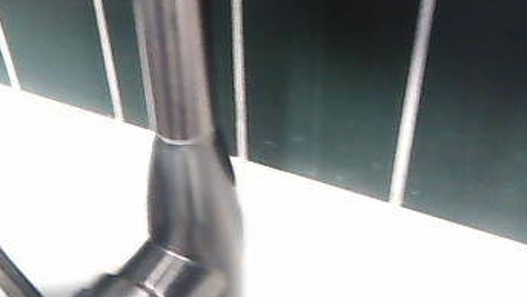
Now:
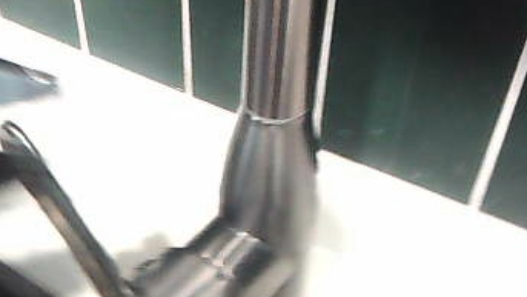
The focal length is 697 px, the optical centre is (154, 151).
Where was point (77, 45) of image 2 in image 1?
[7, 82]
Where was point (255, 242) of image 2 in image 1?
[184, 260]
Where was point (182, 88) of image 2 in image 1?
[111, 114]
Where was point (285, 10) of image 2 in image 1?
[175, 36]
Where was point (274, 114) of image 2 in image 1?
[184, 136]
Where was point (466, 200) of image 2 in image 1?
[387, 198]
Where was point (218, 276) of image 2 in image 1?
out of view
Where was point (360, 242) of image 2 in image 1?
[297, 247]
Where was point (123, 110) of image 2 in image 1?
[58, 141]
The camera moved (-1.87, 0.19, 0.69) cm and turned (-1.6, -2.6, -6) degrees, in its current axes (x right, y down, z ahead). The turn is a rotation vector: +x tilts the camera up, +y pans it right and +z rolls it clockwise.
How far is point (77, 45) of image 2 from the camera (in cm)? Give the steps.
Match in image 1: (7, 82)
Lens distortion: small
Corrected for the turn = (7, 82) rotated by (1.6, 2.6, 6) degrees = (48, 50)
Shift in x = 48 - 77 = -29 px
Pixels from centre = 48 - 154 = -106 px
Depth = (focal length * move right - pixels from centre * move ahead) / shift = (697 * (-1.87) - (-106) * 0.69) / (-29) = (-1303.39 - (-73.14)) / (-29) = -1230.25 / (-29) = 42.4 cm
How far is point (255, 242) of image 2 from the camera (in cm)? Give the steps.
Match in image 1: (184, 260)
Lens distortion: small
Corrected for the turn = (184, 260) rotated by (1.6, 2.6, 6) degrees = (205, 245)
Shift in x = 205 - 255 = -50 px
Pixels from centre = 205 - 154 = 51 px
Depth = (focal length * move right - pixels from centre * move ahead) / shift = (697 * (-1.87) - 51 * 0.69) / (-50) = (-1303.39 - 35.19) / (-50) = -1338.58 / (-50) = 26.8 cm
